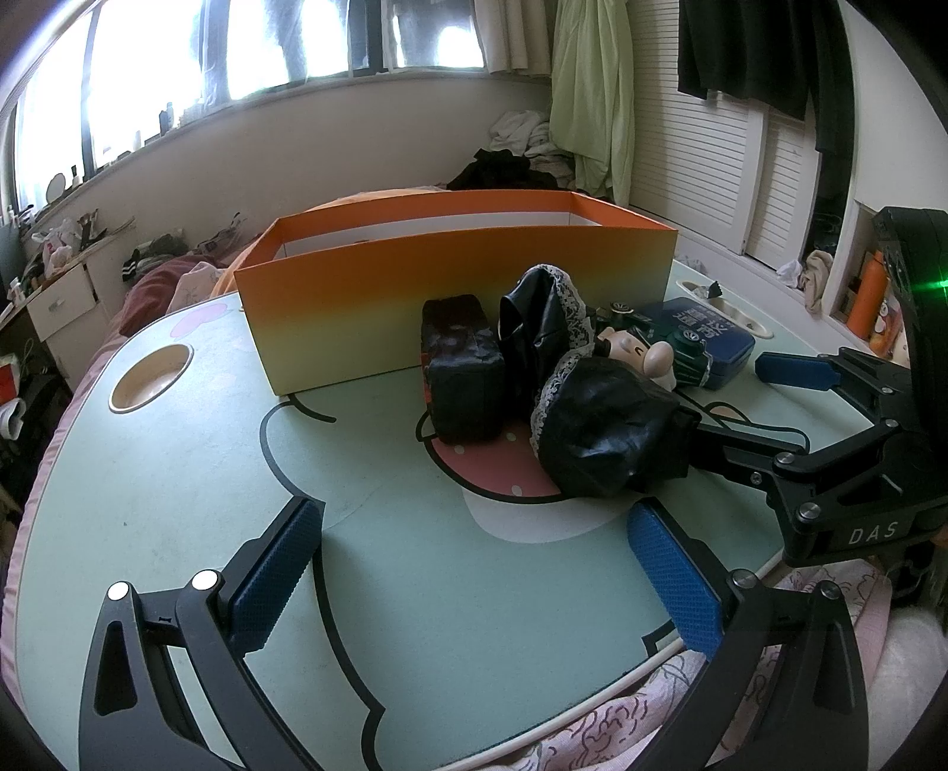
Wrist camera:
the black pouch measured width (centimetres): 2.7
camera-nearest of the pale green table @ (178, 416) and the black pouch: black pouch
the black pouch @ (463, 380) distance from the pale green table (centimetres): 16.6
